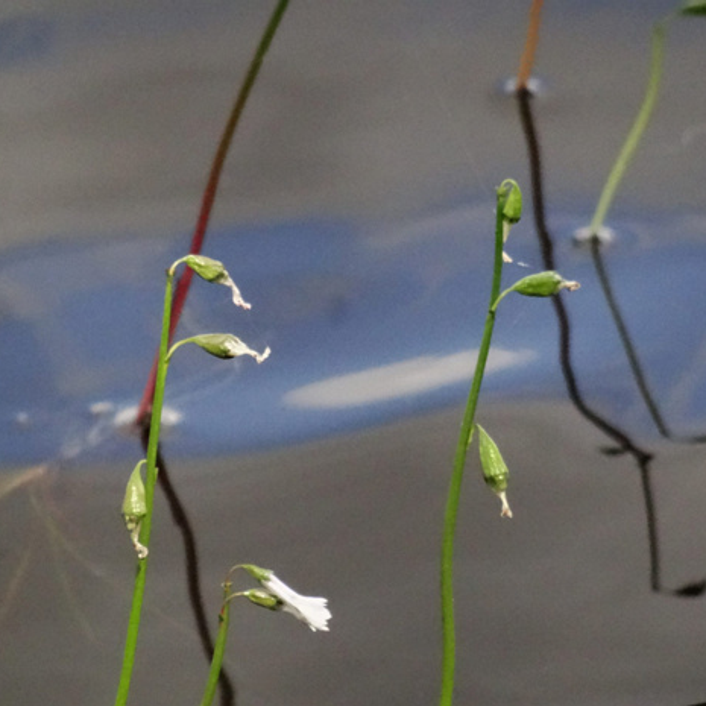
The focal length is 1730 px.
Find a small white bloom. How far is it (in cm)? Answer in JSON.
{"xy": [298, 603], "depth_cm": 27.4}
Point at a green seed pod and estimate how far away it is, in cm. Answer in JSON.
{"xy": [135, 507], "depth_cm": 26.3}
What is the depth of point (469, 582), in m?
0.336
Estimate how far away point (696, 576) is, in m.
0.336
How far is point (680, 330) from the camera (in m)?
0.397
